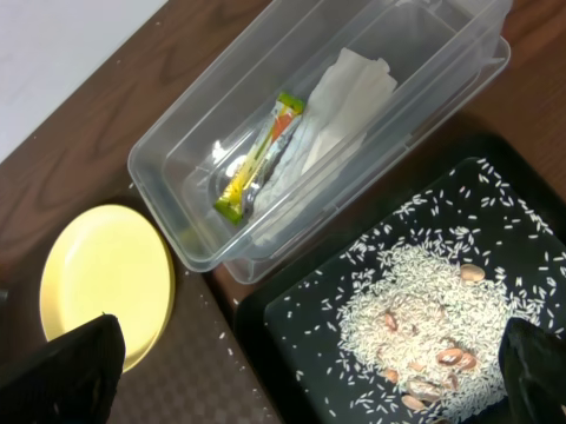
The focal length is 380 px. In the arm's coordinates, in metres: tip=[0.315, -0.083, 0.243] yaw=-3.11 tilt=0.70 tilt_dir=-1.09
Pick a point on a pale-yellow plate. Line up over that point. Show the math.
Pale-yellow plate: at (106, 272)
Going straight down, the gripper lands at: (410, 304)
Gap right in the picture ≈ -0.336 m
Gap up in the picture ≈ 0.028 m
Picture right, in the arm's axes = (cos(yaw), sin(yaw)) = (cos(-3.11), sin(-3.11)) = (-1.000, -0.032)
Picture up, in the arm's axes = (-sin(yaw), cos(yaw)) = (0.032, -1.000)
Move = gap right × picture right + gap up × picture up = -0.336 × (-1.000, -0.032) + 0.028 × (0.032, -1.000) = (0.337, -0.017) m
Goal = tip + move = (0.315, -0.083) + (0.337, -0.017) = (0.652, -0.100) m
Distance to move = √(0.337² + (-0.017)²) = 0.337 m
Lined up before moving (within 0.02 m)? 0.337 ≥ 0.02, so no
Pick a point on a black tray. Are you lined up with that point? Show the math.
Black tray: at (282, 351)
Going straight down, the gripper lands at: (410, 304)
Gap right in the picture ≈ -0.117 m
Gap up in the picture ≈ -0.045 m
Picture right, in the arm's axes = (cos(yaw), sin(yaw)) = (cos(-3.11), sin(-3.11)) = (-1.000, -0.032)
Picture up, in the arm's axes = (-sin(yaw), cos(yaw)) = (0.032, -1.000)
Move = gap right × picture right + gap up × picture up = -0.117 × (-1.000, -0.032) + (-0.045) × (0.032, -1.000) = (0.116, 0.049) m
Goal = tip + move = (0.315, -0.083) + (0.116, 0.049) = (0.431, -0.034) m
Distance to move = √(0.116² + 0.049²) = 0.126 m
Lined up (within 0.02 m)? 0.126 ≥ 0.02, so no
